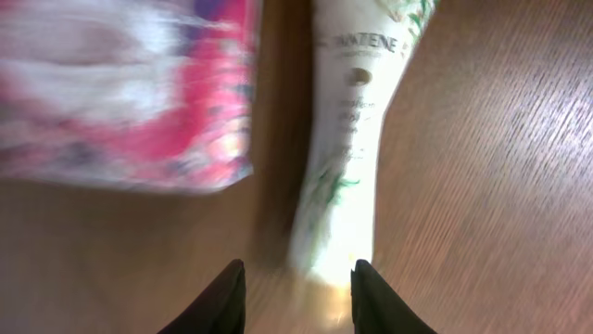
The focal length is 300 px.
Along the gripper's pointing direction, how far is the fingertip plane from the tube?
about 7.3 centimeters
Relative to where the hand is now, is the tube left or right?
right
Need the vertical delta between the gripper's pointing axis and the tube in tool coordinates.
up 7.0 centimeters
